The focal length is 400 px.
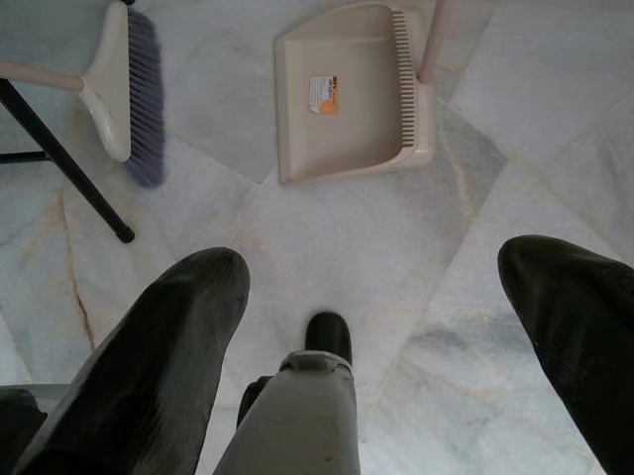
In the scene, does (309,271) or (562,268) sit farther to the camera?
(309,271)

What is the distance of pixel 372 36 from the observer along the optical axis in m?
0.63

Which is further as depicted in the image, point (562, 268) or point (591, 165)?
point (591, 165)

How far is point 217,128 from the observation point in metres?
0.67

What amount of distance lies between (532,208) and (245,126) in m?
0.48

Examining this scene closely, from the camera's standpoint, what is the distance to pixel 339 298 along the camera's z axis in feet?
2.09

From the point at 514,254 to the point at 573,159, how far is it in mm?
652

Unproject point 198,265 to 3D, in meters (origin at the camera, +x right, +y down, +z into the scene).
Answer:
(-0.025, 0.007, 0.085)

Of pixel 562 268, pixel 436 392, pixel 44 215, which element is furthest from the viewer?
pixel 44 215

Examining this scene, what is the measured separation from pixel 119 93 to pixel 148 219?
0.20 metres

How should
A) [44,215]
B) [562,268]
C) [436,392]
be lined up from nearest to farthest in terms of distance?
[562,268] < [436,392] < [44,215]

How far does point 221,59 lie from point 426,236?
451mm

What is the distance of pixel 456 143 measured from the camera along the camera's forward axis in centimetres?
64.0

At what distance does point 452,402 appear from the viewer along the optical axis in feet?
2.00

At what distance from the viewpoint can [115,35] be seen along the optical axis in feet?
1.94

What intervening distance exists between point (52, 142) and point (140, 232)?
0.21 meters

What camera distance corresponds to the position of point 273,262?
0.65 m

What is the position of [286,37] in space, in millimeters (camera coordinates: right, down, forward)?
(-50, -322, 659)

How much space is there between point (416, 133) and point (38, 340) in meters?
0.69

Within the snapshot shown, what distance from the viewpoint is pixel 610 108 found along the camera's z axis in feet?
2.06

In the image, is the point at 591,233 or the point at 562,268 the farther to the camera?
the point at 591,233

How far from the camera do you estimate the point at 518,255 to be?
3.61 inches

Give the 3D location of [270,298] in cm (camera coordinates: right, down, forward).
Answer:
(-7.4, 10.5, 64.7)
